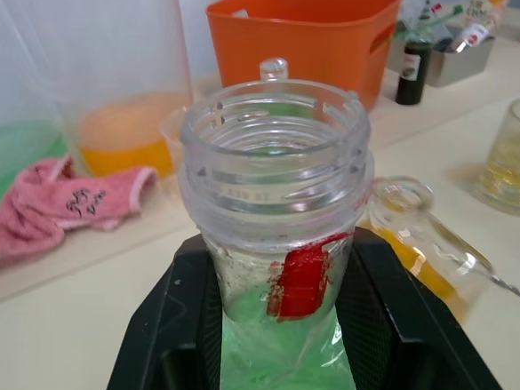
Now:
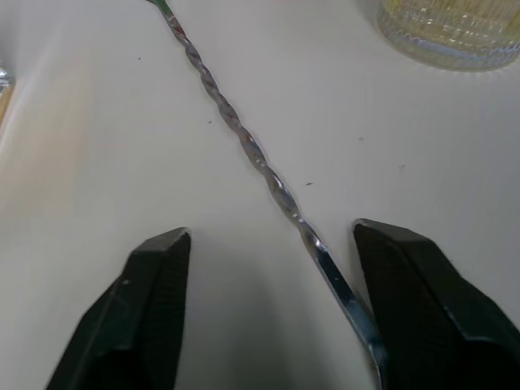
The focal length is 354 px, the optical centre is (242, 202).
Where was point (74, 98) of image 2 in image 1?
hidden
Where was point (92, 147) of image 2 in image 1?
hidden
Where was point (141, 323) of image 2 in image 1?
on the gripper
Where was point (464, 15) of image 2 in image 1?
out of view
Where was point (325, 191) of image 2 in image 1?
out of view
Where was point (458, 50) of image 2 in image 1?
out of view
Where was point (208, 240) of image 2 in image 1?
out of view
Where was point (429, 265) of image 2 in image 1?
on the gripper
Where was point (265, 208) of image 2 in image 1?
out of view
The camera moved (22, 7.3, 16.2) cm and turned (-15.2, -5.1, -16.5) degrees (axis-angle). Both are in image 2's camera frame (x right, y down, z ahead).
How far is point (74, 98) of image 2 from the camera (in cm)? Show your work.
Match in image 1: hidden, so can't triangulate
Estimated depth ~ 13.8 cm
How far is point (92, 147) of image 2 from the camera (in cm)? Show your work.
Match in image 1: hidden, so can't triangulate
Estimated depth ~ 12.3 cm
